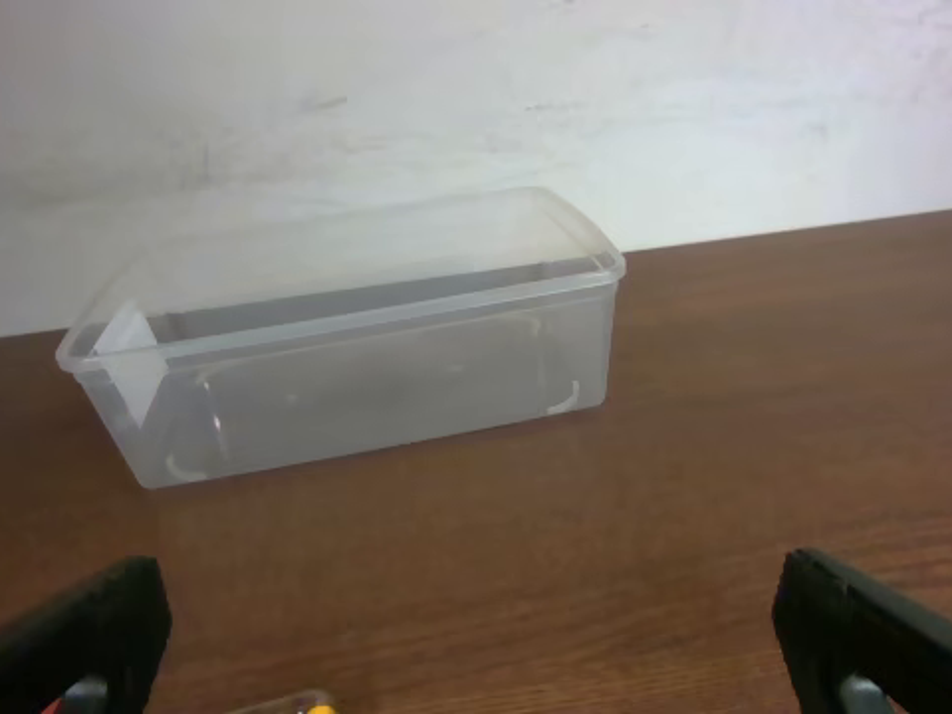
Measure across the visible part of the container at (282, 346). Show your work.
Actual size: about 28.5 cm
Opposite edges: (77, 380), (615, 285)
Apparent size = sqrt((615 - 77)^2 + (380 - 285)^2) = 546 px
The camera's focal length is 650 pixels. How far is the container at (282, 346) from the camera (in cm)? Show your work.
Distance = focal length * actual size / apparent size = 650 * 28.5 / 546 = 33.9 cm
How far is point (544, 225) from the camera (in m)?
0.616
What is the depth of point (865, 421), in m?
0.383
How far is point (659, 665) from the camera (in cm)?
26.3
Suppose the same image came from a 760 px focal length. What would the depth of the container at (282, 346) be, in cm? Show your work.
Distance = focal length * actual size / apparent size = 760 * 28.5 / 546 = 39.7 cm
